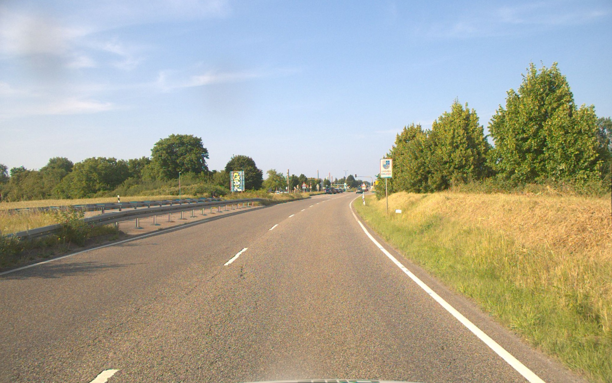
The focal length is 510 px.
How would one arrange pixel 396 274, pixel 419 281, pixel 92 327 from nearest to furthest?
pixel 92 327
pixel 419 281
pixel 396 274

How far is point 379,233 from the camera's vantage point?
694 inches

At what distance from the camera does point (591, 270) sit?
6803 millimetres

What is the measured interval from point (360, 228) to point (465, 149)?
15.3 meters

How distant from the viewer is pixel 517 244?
373 inches

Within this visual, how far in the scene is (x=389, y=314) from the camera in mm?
6406

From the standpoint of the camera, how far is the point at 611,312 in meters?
5.62

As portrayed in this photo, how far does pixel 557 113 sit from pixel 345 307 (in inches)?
584

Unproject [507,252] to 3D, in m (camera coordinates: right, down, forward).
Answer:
(3.50, 1.09, 9.15)

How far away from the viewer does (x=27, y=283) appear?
8119 millimetres

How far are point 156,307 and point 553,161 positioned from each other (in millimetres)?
15428

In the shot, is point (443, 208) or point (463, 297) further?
point (443, 208)

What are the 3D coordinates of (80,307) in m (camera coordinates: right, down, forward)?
(-2.96, 1.45, 6.60)

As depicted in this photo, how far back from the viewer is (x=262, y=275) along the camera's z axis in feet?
30.2

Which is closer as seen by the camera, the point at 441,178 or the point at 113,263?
the point at 113,263

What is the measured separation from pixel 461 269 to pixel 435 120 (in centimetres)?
2687

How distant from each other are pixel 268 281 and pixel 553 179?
13.4 m

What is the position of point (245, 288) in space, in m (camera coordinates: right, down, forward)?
(-1.01, 1.46, 7.95)

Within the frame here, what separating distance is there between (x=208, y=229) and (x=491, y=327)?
14591mm

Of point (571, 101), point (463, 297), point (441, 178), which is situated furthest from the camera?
point (441, 178)

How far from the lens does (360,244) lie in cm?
1463

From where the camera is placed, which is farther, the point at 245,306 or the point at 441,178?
the point at 441,178

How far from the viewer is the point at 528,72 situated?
19.0 m
